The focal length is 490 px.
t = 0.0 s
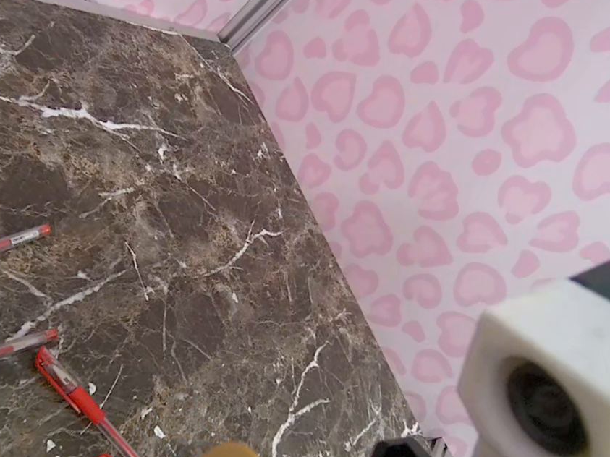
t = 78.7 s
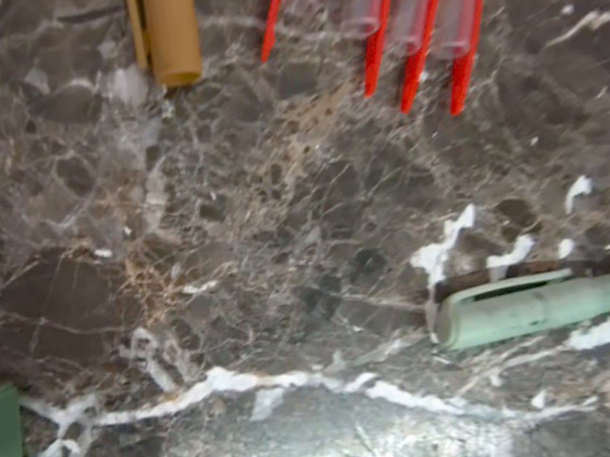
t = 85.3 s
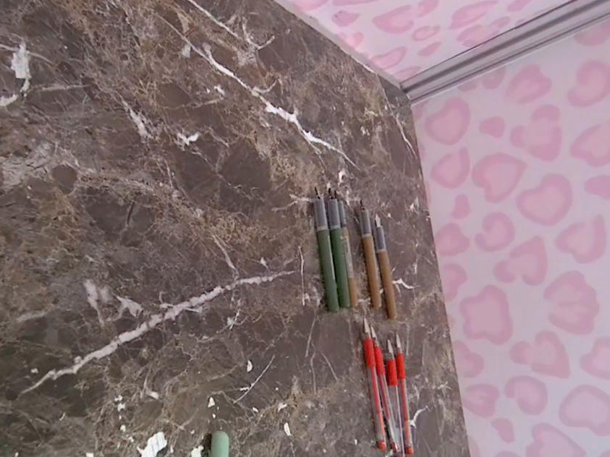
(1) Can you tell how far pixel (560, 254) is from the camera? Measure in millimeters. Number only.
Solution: 806
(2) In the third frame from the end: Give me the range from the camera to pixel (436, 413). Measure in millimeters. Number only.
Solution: 851
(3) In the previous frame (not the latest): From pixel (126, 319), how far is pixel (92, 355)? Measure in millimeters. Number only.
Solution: 14
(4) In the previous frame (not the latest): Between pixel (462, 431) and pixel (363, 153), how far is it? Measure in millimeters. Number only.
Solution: 98
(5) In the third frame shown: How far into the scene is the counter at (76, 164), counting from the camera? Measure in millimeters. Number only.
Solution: 290
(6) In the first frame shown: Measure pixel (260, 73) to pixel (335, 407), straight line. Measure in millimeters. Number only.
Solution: 538
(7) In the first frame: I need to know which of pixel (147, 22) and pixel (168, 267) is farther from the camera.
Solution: pixel (147, 22)
